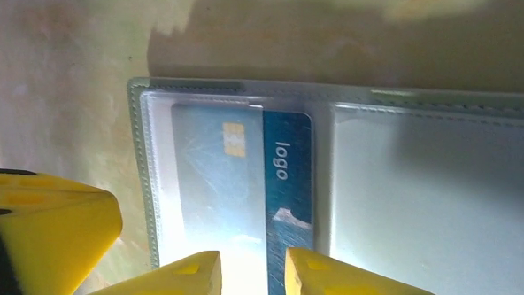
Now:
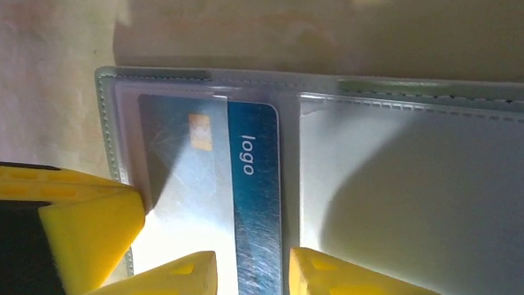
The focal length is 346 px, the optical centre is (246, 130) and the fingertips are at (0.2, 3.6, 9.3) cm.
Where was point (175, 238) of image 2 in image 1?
[205, 241]
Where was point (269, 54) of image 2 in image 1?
[308, 66]
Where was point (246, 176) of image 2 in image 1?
[279, 181]
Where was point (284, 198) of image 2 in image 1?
[316, 202]
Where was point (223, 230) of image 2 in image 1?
[254, 233]
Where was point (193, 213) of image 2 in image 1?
[223, 216]
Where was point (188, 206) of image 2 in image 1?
[218, 211]
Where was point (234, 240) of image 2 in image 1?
[265, 242]
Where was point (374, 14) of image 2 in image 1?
[415, 32]
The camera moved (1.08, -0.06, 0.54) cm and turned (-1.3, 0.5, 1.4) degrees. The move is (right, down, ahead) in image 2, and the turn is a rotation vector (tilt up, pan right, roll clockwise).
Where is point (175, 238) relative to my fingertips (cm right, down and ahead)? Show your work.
Same point in image 1: (205, 241)
Lens distortion: small
With the camera's turn undone = (205, 241) rotated by (1.3, -0.5, -1.4) degrees = (205, 234)
Parallax in x = 205 − 175 = 30 px
Pixels from centre = 205 − 246 = -41 px
Depth = (focal length × move right − pixels from centre × move ahead) / parallax = (346 × 1.08 − (-41) × 0.54) / 30 = (373.68 − (-22.14)) / 30 = 395.82 / 30 = 13.2 cm
Right of the camera = (x − centre x) × depth / focal length = (175 − 246) × 13.2 / 346 = -2.7 cm
Down from the camera = (y − centre y) × depth / focal length = (238 − 130) × 13.2 / 346 = 4.1 cm
From the fingertips = (right, down, depth) − fingertips = (-2.7, 4.1, 13.2) − (0.2, 3.6, 9.3) = (-2.9, 0.5, 3.9) cm
Between the fingers? no
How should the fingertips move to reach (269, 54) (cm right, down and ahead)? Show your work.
Same point in image 1: (308, 66)
Lens distortion: small
With the camera's turn undone = (308, 66) rotated by (1.3, -0.5, -1.4) degrees = (303, 56)
Parallax in x = 303 − 269 = 34 px
Pixels from centre = 303 − 246 = 57 px
Depth = (focal length × move right − pixels from centre × move ahead) / parallax = (346 × 1.08 − 57 × 0.54) / 34 = (373.68 − 30.78) / 34 = 342.9 / 34 = 10.1 cm
Right of the camera = (x − centre x) × depth / focal length = (269 − 246) × 10.1 / 346 = 0.7 cm
Down from the camera = (y − centre y) × depth / focal length = (54 − 130) × 10.1 / 346 = -2.2 cm
From the fingertips = (right, down, depth) − fingertips = (0.7, -2.2, 10.1) − (0.2, 3.6, 9.3) = (0.5, -5.8, 0.8) cm
Between the fingers? no
